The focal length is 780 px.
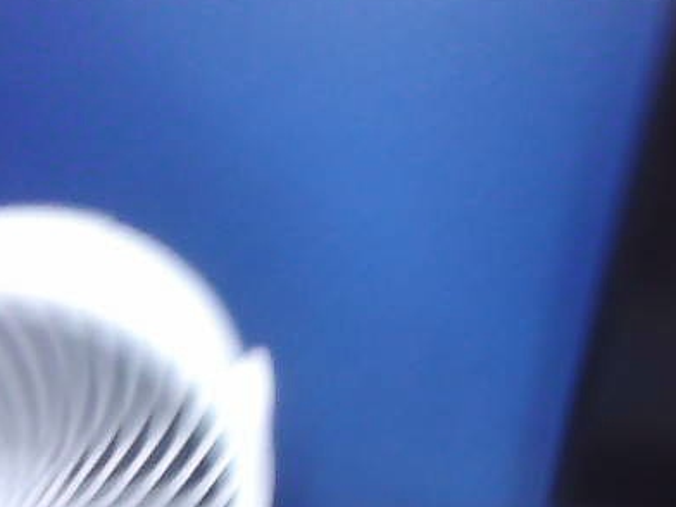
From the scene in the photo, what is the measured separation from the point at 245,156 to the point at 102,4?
10.6cm

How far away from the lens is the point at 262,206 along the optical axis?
0.47 m

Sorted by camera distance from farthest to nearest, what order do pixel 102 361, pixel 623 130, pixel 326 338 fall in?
pixel 326 338, pixel 623 130, pixel 102 361

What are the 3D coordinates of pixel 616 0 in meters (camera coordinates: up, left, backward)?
(0.128, -0.141, -0.393)

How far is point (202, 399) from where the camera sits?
30.6 cm

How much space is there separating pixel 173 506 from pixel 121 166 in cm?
22.4

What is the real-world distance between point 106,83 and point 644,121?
0.29 m

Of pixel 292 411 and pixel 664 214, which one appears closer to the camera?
pixel 664 214

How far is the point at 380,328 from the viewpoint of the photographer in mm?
485

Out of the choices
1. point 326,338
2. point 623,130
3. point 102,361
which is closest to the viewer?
point 102,361

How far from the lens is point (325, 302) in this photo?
0.48 metres

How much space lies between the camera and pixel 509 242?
1.483 feet

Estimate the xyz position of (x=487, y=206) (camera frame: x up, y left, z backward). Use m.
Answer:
(0.028, -0.086, -0.446)

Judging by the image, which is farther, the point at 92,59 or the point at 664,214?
the point at 92,59

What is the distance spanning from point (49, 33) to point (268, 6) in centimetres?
12.1

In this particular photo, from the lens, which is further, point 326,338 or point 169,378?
point 326,338

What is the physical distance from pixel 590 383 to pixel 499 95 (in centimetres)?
16.5

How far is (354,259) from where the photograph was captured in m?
0.47

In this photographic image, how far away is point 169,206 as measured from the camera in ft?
1.56

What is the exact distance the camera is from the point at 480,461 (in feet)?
1.67

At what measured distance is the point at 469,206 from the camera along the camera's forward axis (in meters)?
0.45

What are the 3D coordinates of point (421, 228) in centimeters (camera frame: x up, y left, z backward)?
(1.5, -4.9, -45.7)

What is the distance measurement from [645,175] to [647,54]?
0.388ft
